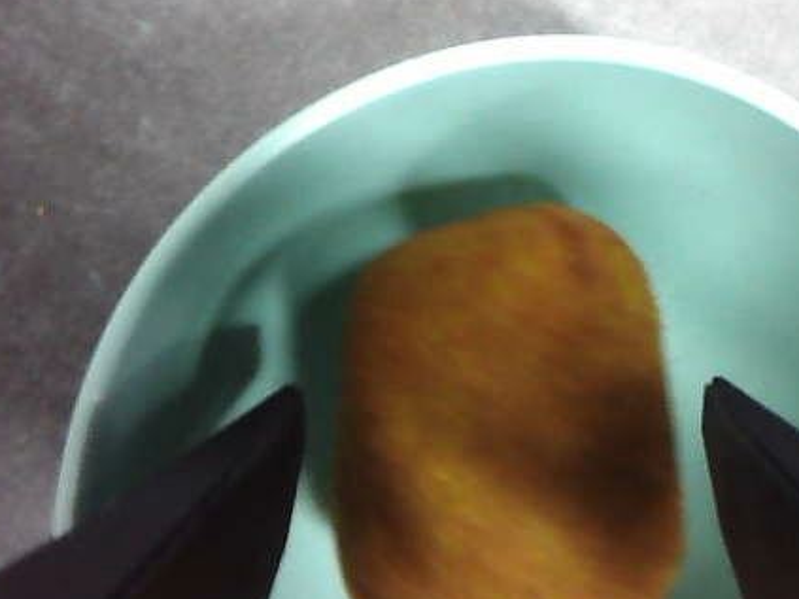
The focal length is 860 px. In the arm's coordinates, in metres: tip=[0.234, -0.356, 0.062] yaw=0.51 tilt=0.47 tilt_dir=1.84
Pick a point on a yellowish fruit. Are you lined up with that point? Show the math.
Yellowish fruit: pixel (509, 433)
Going straight down, the gripper lands at: (514, 407)
Gap right in the picture ≈ -0.002 m
Gap up in the picture ≈ -0.001 m
Picture right, in the arm's axes = (cos(yaw), sin(yaw)) = (cos(0.51), sin(0.51)) = (0.873, 0.488)
Picture up, in the arm's axes = (-sin(yaw), cos(yaw)) = (-0.488, 0.873)
Move = gap right × picture right + gap up × picture up = -0.002 × (0.873, 0.488) + (-0.001) × (-0.488, 0.873) = (-0.001, -0.002) m
Target = tip + move = (0.234, -0.356) + (-0.001, -0.002) = (0.233, -0.358) m
Distance to move = √((-0.001)² + (-0.002)²) = 0.002 m
Lined up (within 0.02 m)? 0.002 < 0.02, so yes
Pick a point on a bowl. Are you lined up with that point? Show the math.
Bowl: pixel (796, 240)
Going straight down, the gripper lands at: (514, 407)
Gap right in the picture ≈ 0.044 m
Gap up in the picture ≈ 0.025 m
Picture right, in the arm's axes = (cos(yaw), sin(yaw)) = (cos(0.51), sin(0.51)) = (0.873, 0.488)
Picture up, in the arm's axes = (-sin(yaw), cos(yaw)) = (-0.488, 0.873)
Move = gap right × picture right + gap up × picture up = 0.044 × (0.873, 0.488) + 0.025 × (-0.488, 0.873) = (0.026, 0.043) m
Target = tip + move = (0.234, -0.356) + (0.026, 0.043) = (0.260, -0.313) m
Distance to move = √(0.026² + 0.043²) = 0.050 m
Lined up (within 0.02 m)? 0.050 ≥ 0.02, so no
